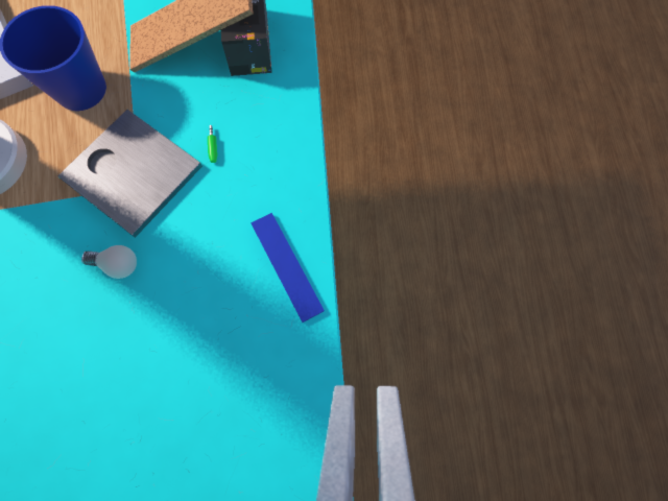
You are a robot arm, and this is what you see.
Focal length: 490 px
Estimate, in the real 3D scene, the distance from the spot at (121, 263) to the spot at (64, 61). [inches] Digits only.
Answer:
9.8
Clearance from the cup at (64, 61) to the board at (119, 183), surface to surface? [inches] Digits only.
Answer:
1.4
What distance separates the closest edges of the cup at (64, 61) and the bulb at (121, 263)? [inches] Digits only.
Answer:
6.5
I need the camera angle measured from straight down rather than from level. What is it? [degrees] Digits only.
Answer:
18
